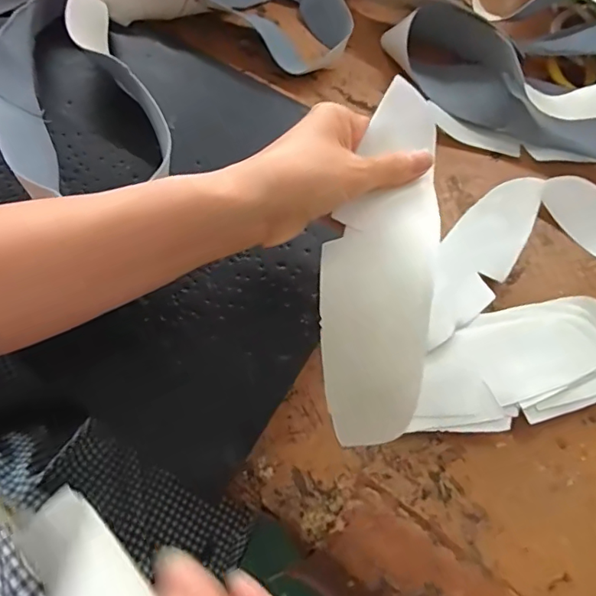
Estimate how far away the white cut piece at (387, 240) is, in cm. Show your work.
Endpoints: (396, 76), (361, 446)
Actual span ≈ 23.2 cm
Span in the image = √((396 − 361)² + (446 − 76)²) = 372 px
Focal length ≈ 510 px
Depth = focal length × actual span ÷ span in the image = 510 × 23.2 ÷ 372 = 31.8 cm
